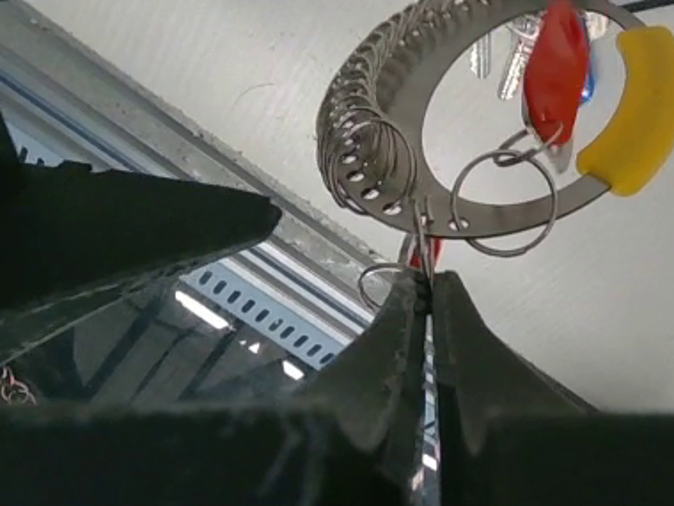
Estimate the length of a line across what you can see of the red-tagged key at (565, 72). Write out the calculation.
Physical size ≈ 1.4 cm
Edge pixels: (529, 63), (586, 78)
Apparent size = √((586 - 529)² + (78 - 63)²) = 59 px
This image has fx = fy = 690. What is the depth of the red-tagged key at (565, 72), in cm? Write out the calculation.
Distance = focal length × physical size / apparent size = 690 × 1.4 / 59 = 16.4 cm
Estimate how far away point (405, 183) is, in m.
0.157
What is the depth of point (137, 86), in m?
0.366
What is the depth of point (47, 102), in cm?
38.8
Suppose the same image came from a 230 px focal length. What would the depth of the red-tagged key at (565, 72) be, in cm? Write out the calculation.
Distance = focal length × physical size / apparent size = 230 × 1.4 / 59 = 5.5 cm
